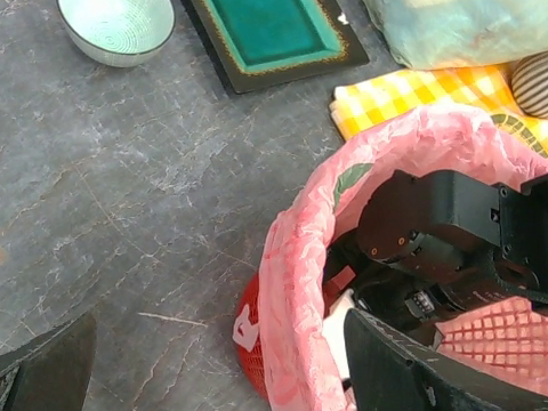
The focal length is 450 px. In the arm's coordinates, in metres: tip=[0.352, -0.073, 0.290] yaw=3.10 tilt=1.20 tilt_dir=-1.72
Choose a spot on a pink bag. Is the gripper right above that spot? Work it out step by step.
Pink bag: at (528, 349)
Where the gripper would land: (136, 375)
Offset right in the image ~ 0.286 m
Offset up in the image ~ 0.015 m
Image right, in the arm's axes = (cos(yaw), sin(yaw)) = (cos(3.10), sin(3.10)) = (-0.999, 0.042)
Image up, in the arm's axes = (-sin(yaw), cos(yaw)) = (-0.042, -0.999)
Move = offset right * image right + offset up * image up = 0.286 * (-0.999, 0.042) + 0.015 * (-0.042, -0.999) = (-0.286, -0.003) m
Target = tip + move = (0.352, -0.073) + (-0.286, -0.003) = (0.066, -0.076) m
Length of the move = sqrt((-0.286)**2 + (-0.003)**2) = 0.286 m
Lined up (within 0.02 m)? 0.286 >= 0.02, so no
